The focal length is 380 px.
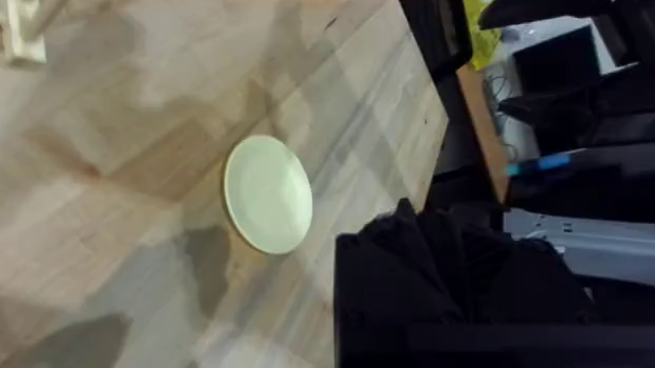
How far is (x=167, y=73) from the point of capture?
0.308m

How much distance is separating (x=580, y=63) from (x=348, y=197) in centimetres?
206.8

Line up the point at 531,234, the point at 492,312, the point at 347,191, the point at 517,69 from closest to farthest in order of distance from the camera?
the point at 492,312, the point at 531,234, the point at 347,191, the point at 517,69

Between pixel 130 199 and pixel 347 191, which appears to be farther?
pixel 347 191

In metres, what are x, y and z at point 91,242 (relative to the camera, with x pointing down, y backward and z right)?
(0.036, -0.233, -0.144)

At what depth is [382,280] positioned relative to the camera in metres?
0.141

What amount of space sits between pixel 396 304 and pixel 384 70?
598 mm

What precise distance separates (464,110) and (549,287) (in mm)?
1930

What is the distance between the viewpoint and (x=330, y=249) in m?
0.430

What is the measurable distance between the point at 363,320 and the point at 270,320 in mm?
231

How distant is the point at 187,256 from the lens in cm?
28.4

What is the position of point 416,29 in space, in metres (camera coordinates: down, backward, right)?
(-0.403, -1.011, 0.234)

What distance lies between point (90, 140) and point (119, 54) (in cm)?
7.3

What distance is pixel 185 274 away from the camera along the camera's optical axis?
279 millimetres

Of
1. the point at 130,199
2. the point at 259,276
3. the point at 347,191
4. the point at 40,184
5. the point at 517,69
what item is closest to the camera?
the point at 40,184

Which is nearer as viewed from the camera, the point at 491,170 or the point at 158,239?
the point at 158,239

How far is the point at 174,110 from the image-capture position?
304 millimetres

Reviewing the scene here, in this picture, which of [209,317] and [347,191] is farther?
[347,191]

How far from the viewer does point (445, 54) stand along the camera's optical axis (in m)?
1.081

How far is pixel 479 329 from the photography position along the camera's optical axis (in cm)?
10.6

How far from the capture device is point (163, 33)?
31.3 cm

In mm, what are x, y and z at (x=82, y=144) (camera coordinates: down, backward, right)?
(-25, -242, -155)

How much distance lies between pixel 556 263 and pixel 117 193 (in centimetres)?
25.2
